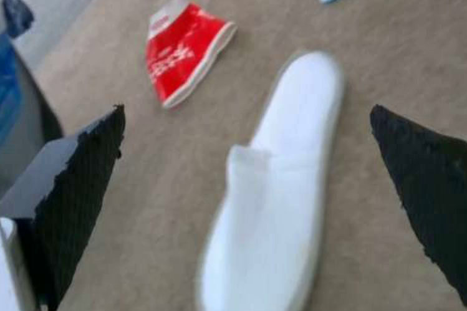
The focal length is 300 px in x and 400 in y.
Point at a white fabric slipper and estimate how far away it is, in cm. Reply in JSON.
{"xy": [260, 253], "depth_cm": 25.9}
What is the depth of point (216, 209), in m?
0.332
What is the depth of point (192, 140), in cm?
40.3
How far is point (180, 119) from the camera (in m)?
0.437
